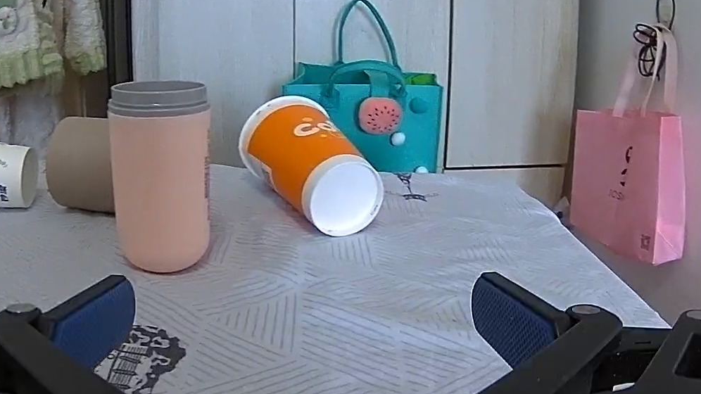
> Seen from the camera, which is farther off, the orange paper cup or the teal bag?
the teal bag
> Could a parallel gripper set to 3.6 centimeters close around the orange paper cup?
no
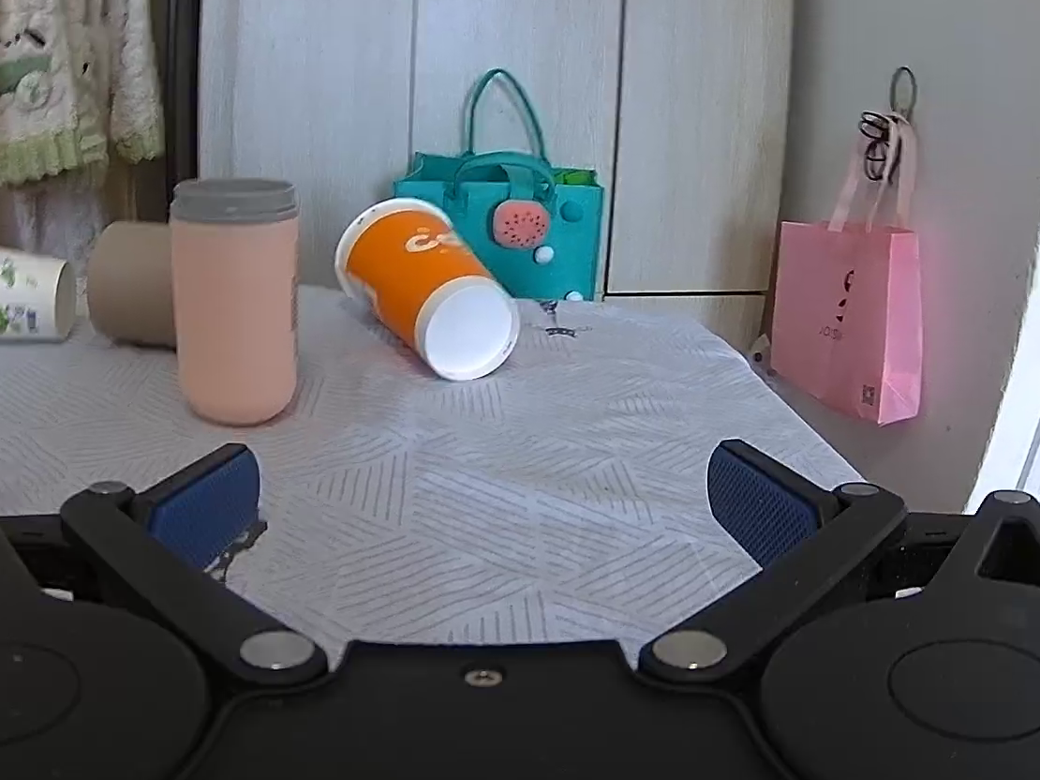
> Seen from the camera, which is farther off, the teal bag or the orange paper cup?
the teal bag
